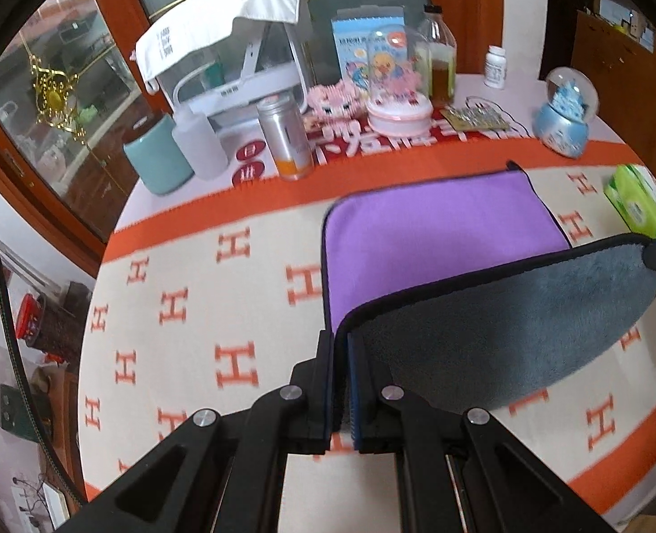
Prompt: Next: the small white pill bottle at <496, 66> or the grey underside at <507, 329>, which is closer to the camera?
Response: The grey underside.

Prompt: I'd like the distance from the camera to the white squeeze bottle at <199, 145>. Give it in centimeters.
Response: Roughly 37.0 cm.

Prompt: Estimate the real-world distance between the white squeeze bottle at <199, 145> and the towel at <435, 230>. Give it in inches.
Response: Roughly 14.2 in.

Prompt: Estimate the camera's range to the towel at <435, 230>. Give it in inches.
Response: Roughly 10.9 in.

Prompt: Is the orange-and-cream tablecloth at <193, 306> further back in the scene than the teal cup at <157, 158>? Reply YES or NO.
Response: NO.

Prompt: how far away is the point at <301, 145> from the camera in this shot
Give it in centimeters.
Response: Roughly 33.4 cm.

